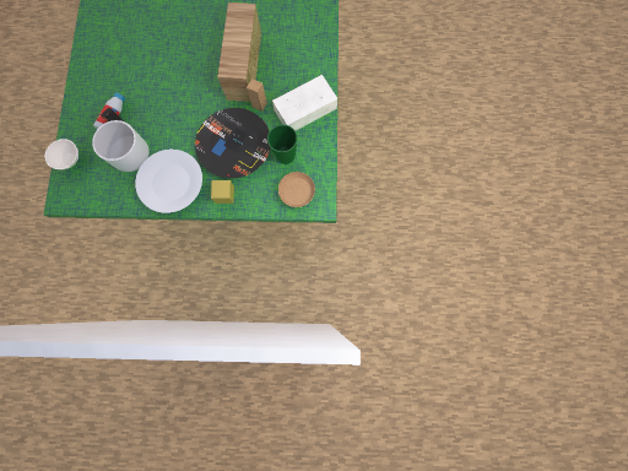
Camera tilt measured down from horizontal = 78°
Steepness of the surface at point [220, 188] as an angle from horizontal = 0°
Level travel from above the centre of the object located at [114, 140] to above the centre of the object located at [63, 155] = 7 inches
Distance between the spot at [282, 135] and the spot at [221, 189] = 9 inches
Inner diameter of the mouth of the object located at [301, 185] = 4 inches
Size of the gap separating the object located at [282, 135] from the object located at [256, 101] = 5 inches
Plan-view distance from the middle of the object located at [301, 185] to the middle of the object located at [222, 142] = 9 inches
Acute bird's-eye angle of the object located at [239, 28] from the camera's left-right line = 86°
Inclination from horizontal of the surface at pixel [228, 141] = 0°
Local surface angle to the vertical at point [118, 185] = 90°
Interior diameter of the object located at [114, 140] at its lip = 4 inches
